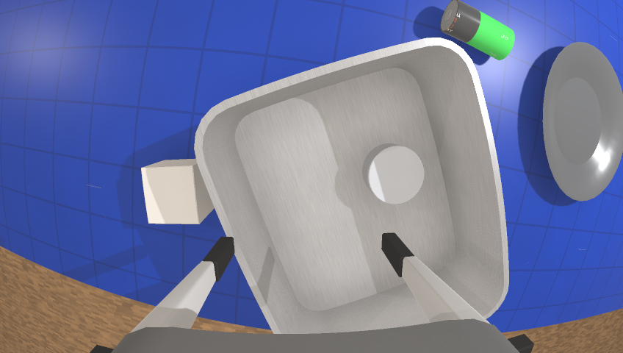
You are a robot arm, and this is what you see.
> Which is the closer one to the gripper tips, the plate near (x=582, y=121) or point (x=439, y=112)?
The answer is point (x=439, y=112).
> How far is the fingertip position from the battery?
Around 21.2 cm, I'd say.
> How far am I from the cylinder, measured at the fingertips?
The fingertips are 9.6 cm from the cylinder.
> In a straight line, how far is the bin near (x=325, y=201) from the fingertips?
Close to 8.8 cm.
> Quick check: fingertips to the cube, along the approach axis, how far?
Around 4.4 cm to go.
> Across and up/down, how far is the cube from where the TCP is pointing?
9.6 cm left and 2.0 cm up to line up with the cube.
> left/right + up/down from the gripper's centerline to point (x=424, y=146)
Roughly 10.0 cm right and 5.1 cm up.
